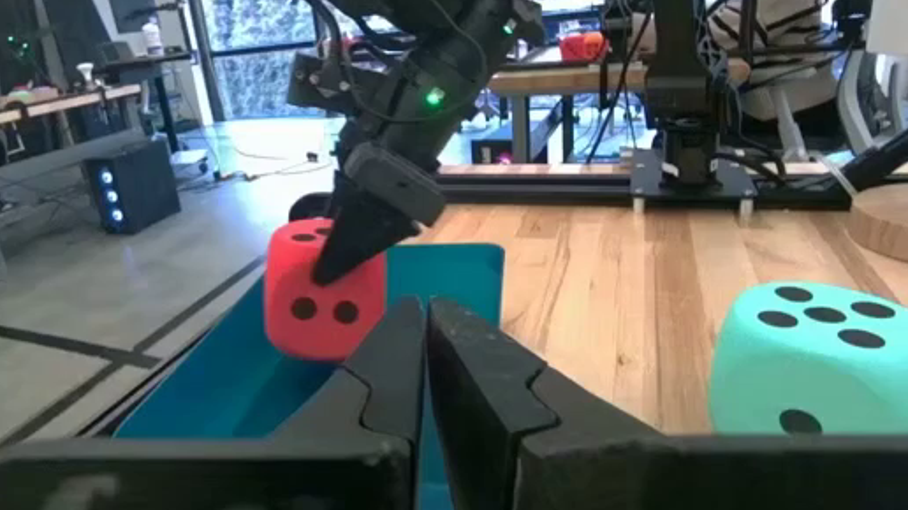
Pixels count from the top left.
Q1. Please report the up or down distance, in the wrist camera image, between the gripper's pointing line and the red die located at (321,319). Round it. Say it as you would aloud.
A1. Down: thirteen centimetres

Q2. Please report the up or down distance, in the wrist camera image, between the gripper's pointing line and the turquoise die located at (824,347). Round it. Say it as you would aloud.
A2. Down: nine centimetres

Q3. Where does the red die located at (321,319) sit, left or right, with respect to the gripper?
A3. Left

